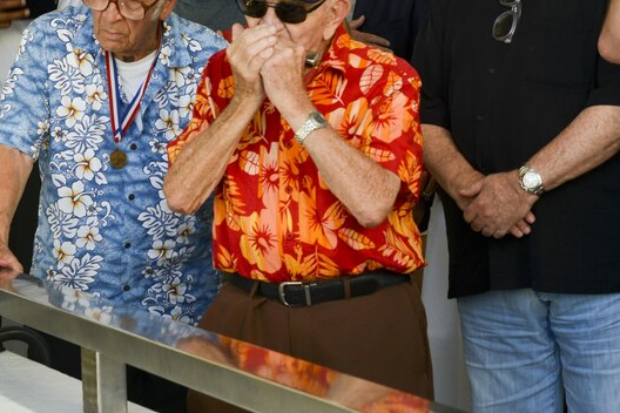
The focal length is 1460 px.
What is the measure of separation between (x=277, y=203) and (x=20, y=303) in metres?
0.44

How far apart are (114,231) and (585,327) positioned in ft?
3.07

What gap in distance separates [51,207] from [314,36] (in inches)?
31.4

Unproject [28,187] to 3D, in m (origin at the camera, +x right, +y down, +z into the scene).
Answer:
(-0.84, -0.06, 4.37)

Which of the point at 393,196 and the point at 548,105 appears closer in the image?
the point at 393,196

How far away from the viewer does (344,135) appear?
2394mm

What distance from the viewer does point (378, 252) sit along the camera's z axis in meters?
2.40

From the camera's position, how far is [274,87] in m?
2.25

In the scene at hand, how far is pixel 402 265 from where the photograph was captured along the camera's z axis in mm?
2437

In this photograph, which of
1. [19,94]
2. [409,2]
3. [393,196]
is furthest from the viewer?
[409,2]

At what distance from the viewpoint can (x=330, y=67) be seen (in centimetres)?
240

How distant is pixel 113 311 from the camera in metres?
2.15

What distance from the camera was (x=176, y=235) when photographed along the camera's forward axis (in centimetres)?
290

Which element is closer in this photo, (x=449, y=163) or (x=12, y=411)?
(x=12, y=411)

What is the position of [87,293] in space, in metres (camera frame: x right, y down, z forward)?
(-0.38, 0.15, 2.51)

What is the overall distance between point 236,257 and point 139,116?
0.53 meters

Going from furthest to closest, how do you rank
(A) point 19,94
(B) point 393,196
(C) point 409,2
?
(C) point 409,2 → (A) point 19,94 → (B) point 393,196

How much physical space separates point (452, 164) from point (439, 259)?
150 cm

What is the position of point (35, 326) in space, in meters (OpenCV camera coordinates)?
(-0.43, 0.19, 2.29)

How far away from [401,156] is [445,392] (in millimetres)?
2357

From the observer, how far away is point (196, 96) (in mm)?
2581

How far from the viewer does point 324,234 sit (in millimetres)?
2374
